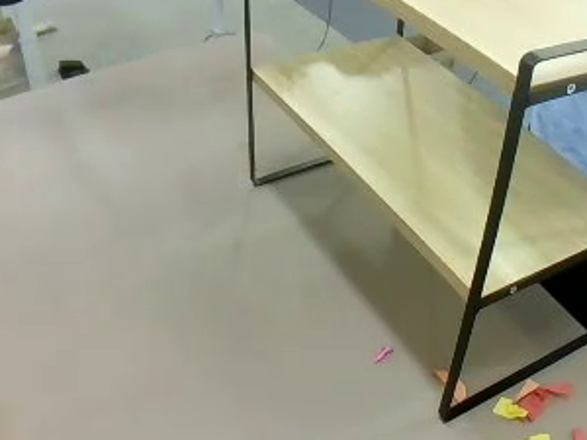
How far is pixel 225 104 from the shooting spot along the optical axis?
1025 millimetres

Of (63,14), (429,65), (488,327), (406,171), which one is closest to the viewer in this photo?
(406,171)

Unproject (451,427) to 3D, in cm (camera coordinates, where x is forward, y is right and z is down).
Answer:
(60.8, 14.2, 18.6)

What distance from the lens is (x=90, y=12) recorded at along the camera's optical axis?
131.01 inches

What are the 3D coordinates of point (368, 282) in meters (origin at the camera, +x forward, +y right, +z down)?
(0.749, 0.080, 0.066)

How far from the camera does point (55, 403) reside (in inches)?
24.87

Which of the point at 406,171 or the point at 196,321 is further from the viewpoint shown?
the point at 196,321

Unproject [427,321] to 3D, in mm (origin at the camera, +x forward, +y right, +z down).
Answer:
(706, 137, 103)

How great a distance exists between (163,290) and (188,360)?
102 mm

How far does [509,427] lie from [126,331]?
0.389 m

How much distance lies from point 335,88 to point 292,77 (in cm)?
5.1

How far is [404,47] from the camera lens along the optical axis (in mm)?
820

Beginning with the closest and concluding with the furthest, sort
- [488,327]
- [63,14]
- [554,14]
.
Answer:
[554,14] → [488,327] → [63,14]

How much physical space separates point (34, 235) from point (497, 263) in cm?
54.8

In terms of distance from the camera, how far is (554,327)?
0.697 meters

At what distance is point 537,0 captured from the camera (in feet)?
1.642

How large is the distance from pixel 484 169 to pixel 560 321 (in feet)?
0.654

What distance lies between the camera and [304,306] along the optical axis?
72.6 centimetres

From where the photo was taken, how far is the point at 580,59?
423 millimetres

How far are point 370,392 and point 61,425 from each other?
29.2 cm

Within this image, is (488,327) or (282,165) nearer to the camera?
(488,327)

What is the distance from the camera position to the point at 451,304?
72.5 centimetres

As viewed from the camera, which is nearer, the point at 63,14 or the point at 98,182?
the point at 98,182
